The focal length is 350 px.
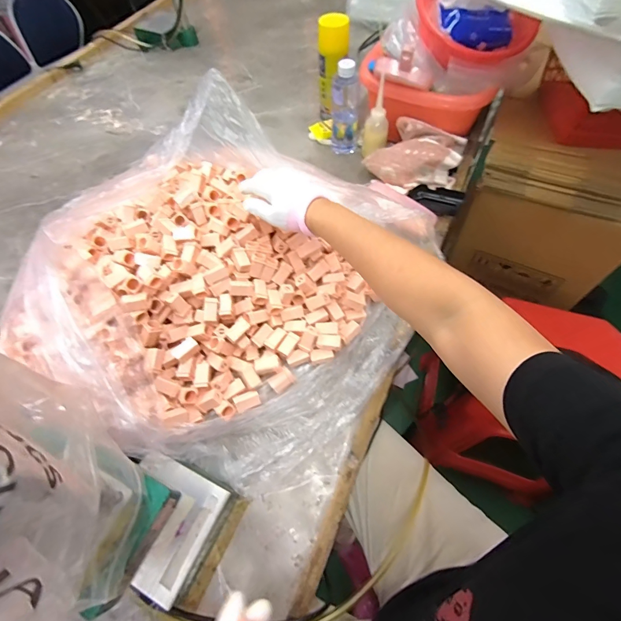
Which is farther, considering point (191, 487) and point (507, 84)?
point (507, 84)

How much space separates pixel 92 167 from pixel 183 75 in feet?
1.387

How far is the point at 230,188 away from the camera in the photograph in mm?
613

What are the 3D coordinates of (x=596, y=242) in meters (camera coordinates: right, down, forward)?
(0.568, -0.135, 0.686)

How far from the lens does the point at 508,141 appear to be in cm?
67.5

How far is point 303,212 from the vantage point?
456mm

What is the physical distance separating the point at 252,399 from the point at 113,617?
28.1 cm

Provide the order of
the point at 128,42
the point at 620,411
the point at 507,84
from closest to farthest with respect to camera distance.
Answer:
the point at 620,411
the point at 507,84
the point at 128,42

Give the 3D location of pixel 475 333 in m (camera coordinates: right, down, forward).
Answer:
(0.147, 0.021, 0.308)

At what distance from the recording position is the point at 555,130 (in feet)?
2.238

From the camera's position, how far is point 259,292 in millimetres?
524

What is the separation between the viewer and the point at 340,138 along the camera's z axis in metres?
0.785

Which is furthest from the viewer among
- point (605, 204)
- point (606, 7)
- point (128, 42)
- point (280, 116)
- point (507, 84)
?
point (128, 42)

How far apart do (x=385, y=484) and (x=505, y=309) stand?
329 millimetres

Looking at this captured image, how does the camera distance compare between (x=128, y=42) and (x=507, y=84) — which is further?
(x=128, y=42)

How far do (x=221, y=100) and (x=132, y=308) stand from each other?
38.3 cm

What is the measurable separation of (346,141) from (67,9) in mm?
1187

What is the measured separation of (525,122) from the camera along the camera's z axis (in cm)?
69.9

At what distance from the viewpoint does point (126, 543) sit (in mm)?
261

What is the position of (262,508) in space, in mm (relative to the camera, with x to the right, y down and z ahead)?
(-62, 256, 446)

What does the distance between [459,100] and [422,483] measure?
0.703 meters

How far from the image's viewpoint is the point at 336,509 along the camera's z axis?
423 millimetres

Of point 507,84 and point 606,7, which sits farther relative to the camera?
point 507,84
